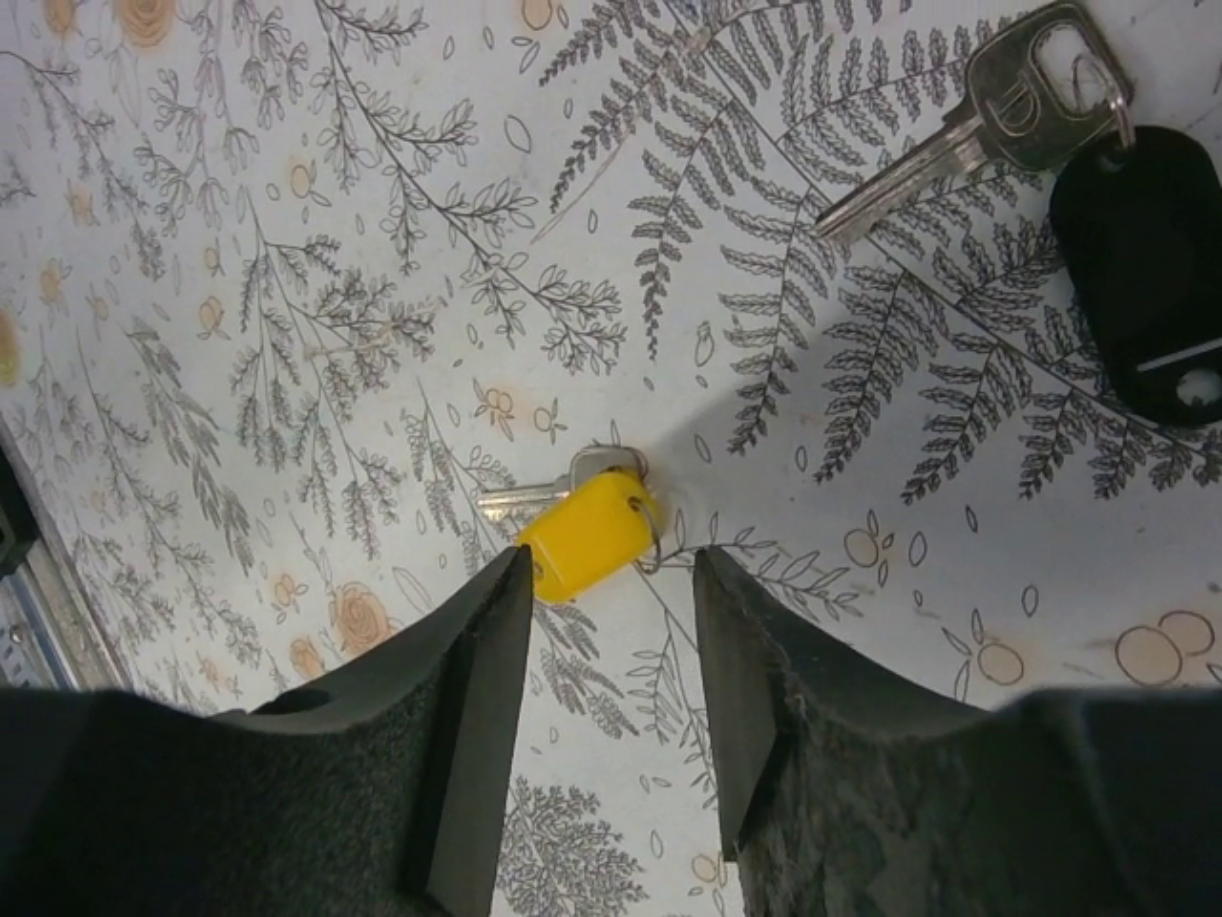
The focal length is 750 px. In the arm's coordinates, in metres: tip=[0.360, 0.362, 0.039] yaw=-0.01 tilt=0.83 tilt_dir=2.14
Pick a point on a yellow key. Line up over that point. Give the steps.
Yellow key: pixel (604, 524)
Where the gripper would land: (684, 523)
Gap right in the picture ≈ -0.017 m
Gap up in the picture ≈ -0.001 m
Picture right, in the arm's axes = (cos(yaw), sin(yaw)) = (cos(-0.01), sin(-0.01)) = (1.000, -0.010)
Picture up, in the arm's axes = (-sin(yaw), cos(yaw)) = (0.010, 1.000)
Move = gap right · picture right + gap up · picture up = -0.017 · (1.000, -0.010) + (-0.001) · (0.010, 1.000) = (-0.017, -0.001) m
Target = tip + move = (0.360, 0.362) + (-0.017, -0.001) = (0.343, 0.361) m
Distance to move = √((-0.017)² + (-0.001)²) = 0.017 m
Lined up before moving (within 0.02 m)? 0.017 < 0.02, so yes
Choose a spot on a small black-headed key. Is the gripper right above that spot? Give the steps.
Small black-headed key: pixel (1135, 214)
Where the gripper would land: (684, 523)
Gap right in the picture ≈ 0.081 m
Gap up in the picture ≈ 0.063 m
Picture right, in the arm's axes = (cos(yaw), sin(yaw)) = (cos(-0.01), sin(-0.01)) = (1.000, -0.010)
Picture up, in the arm's axes = (-sin(yaw), cos(yaw)) = (0.010, 1.000)
Move = gap right · picture right + gap up · picture up = 0.081 · (1.000, -0.010) + 0.063 · (0.010, 1.000) = (0.082, 0.062) m
Target = tip + move = (0.360, 0.362) + (0.082, 0.062) = (0.442, 0.424) m
Distance to move = √(0.082² + 0.062²) = 0.103 m
Lined up (within 0.02 m)? 0.103 ≥ 0.02, so no
